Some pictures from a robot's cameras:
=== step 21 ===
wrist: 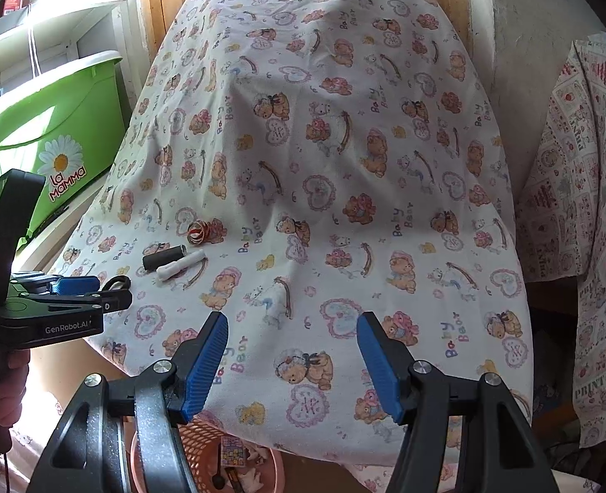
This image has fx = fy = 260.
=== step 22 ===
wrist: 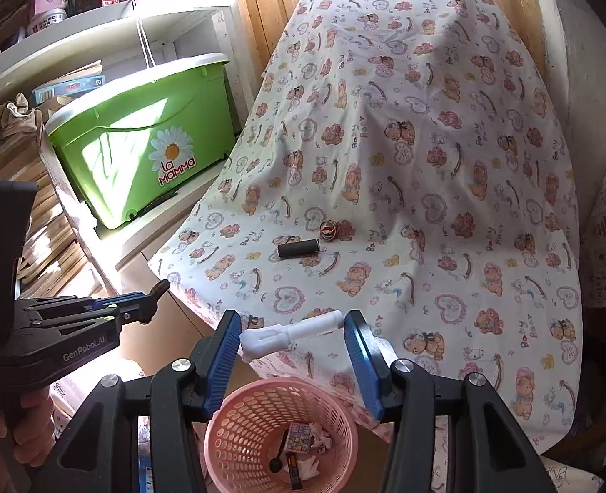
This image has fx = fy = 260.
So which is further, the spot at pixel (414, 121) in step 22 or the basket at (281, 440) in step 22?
The basket at (281, 440) in step 22

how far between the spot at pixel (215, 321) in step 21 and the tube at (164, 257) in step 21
Roughly 164 mm

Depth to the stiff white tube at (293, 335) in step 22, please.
Roughly 115 mm

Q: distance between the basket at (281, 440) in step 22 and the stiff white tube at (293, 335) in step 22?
Roughly 531 mm

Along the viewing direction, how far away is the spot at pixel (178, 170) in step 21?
Roughly 277 mm

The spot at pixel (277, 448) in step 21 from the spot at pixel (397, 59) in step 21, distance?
Roughly 390 mm

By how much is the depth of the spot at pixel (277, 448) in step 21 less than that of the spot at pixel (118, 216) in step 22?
286 mm

